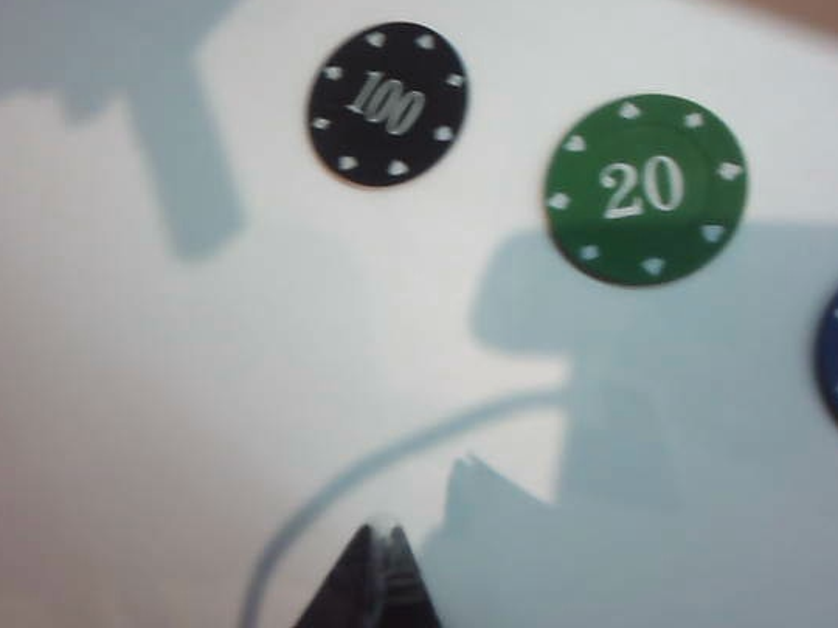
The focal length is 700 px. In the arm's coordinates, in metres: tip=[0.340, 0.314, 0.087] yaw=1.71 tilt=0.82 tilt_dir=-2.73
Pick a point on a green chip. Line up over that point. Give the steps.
Green chip: pixel (646, 186)
Where the gripper would land: (468, 495)
Error right in the picture ≈ 0.037 m
Error up in the picture ≈ 0.059 m
Picture right, in the arm's axes = (cos(yaw), sin(yaw)) = (cos(1.71), sin(1.71)) = (-0.139, 0.990)
Picture up, in the arm's axes = (-sin(yaw), cos(yaw)) = (-0.990, -0.139)
Move = error right * picture right + error up * picture up = 0.037 * (-0.139, 0.990) + 0.059 * (-0.990, -0.139) = (-0.064, 0.028) m
New position = tip + move = (0.340, 0.314) + (-0.064, 0.028) = (0.276, 0.342) m
Distance to move = sqrt((-0.064)^2 + 0.028^2) = 0.070 m
Already lined up (within 0.02 m)? 0.070 >= 0.02, so no
